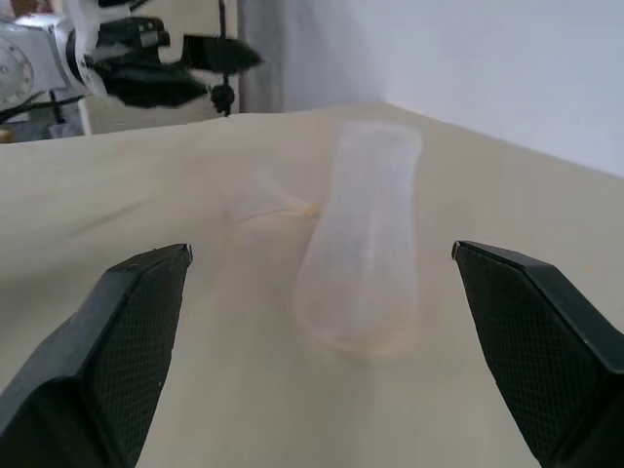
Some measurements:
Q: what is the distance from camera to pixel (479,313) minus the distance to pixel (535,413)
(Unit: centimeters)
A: About 2.0 cm
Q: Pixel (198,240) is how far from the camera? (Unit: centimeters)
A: About 35.4 cm
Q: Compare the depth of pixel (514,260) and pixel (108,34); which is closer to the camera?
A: Pixel (514,260)
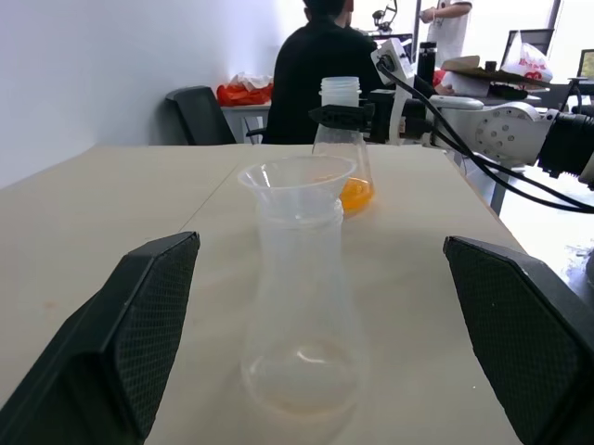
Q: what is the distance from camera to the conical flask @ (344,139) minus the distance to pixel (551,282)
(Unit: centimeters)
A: About 33.1 cm
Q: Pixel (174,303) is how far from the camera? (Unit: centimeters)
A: About 8.0 cm
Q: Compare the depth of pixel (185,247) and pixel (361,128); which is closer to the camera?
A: Pixel (185,247)
